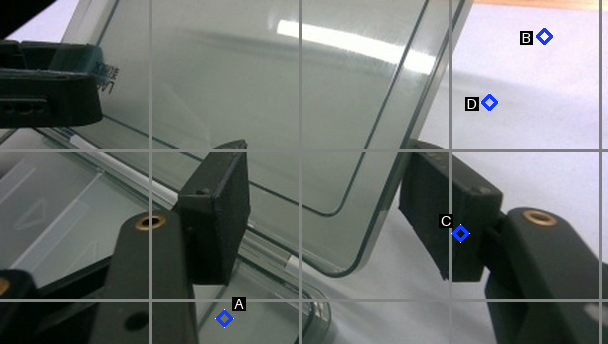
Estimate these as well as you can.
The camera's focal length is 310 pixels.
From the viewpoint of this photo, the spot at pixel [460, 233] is three inches away.
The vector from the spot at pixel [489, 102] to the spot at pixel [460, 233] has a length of four inches.
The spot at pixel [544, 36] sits six inches from the camera.
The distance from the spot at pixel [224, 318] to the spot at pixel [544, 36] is eight inches.
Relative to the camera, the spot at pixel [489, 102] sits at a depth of five inches.
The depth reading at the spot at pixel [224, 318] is five inches.
